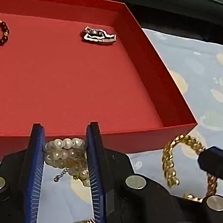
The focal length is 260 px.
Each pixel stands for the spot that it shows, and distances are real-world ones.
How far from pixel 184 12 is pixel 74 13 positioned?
91.0 cm

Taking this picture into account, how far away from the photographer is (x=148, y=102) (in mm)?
351

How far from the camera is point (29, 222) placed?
2.63 inches

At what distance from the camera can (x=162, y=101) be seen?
0.335 meters

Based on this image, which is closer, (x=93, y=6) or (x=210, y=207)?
(x=210, y=207)

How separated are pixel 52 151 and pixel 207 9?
48.54 inches

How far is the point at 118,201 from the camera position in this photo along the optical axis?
76 mm

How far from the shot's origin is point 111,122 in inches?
12.05

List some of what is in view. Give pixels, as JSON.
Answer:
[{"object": "pearl bracelet", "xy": [66, 154]}]

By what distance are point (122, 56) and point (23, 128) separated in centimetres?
19.8

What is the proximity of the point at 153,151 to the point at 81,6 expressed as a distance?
0.239 m

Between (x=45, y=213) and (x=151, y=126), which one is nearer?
(x=45, y=213)

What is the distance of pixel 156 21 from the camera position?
4.460 feet

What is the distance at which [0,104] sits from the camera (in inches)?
10.07

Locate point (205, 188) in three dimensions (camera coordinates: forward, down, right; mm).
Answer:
(299, 95, 115)

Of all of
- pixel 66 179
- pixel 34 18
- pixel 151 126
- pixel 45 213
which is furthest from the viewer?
pixel 34 18

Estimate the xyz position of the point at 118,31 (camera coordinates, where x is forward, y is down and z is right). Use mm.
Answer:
(420, -131, 13)

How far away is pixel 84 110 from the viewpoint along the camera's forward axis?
301 millimetres
